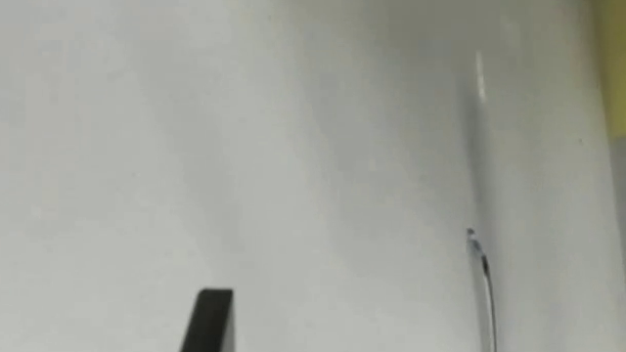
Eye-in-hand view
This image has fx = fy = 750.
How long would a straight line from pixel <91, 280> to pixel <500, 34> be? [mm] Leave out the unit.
169
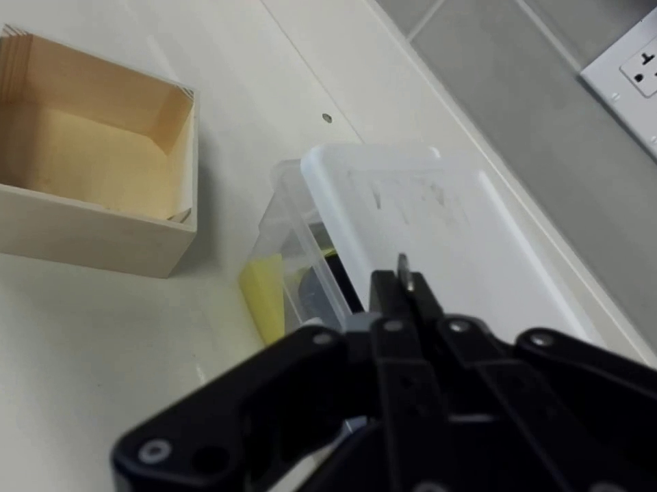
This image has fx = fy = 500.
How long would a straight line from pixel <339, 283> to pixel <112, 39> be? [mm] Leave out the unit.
319
